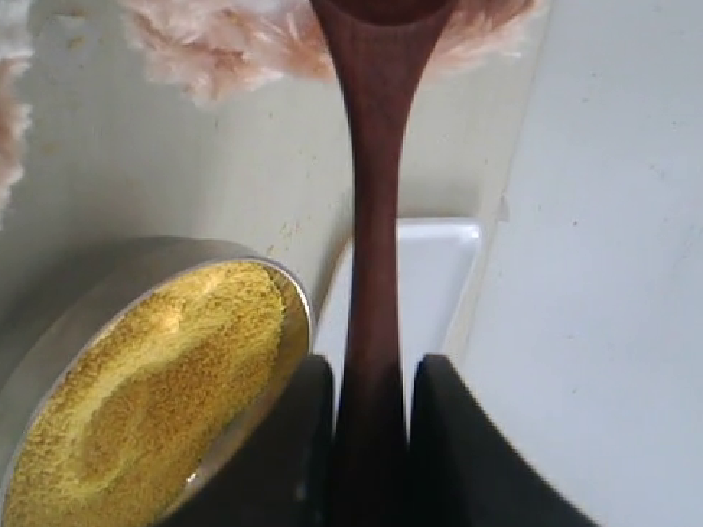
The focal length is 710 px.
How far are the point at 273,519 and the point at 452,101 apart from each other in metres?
0.417

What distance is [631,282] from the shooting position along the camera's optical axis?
0.545m

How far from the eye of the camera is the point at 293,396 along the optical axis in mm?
101

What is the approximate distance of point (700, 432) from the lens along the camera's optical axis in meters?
0.540

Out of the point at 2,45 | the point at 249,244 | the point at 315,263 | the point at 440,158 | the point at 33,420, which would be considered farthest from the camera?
the point at 440,158

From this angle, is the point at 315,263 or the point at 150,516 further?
the point at 315,263

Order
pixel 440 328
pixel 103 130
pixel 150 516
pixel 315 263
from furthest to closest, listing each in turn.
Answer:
pixel 440 328
pixel 315 263
pixel 150 516
pixel 103 130

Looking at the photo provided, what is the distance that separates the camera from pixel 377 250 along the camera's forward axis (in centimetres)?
10.8

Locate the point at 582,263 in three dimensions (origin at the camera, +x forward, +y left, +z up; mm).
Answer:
(568, -186, 0)

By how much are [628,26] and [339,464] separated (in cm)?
48.4

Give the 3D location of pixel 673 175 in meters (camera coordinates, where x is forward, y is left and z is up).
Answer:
(0.502, -0.230, 0.063)

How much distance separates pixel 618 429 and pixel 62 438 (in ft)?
1.545

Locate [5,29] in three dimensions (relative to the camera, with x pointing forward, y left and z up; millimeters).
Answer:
(136, 66, 44)

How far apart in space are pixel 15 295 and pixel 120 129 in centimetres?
7.1

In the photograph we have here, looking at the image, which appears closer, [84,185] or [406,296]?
[84,185]

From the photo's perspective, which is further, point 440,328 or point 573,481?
point 573,481

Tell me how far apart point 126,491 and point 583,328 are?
1.330 feet

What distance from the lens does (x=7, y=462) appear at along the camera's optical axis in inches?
8.46

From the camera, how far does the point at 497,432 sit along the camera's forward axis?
0.302ft

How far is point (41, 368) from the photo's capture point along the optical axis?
0.218 m

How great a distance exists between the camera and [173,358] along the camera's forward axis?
29.2 centimetres

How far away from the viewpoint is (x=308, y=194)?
0.377m

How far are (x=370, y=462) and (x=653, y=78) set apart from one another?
47.4 cm
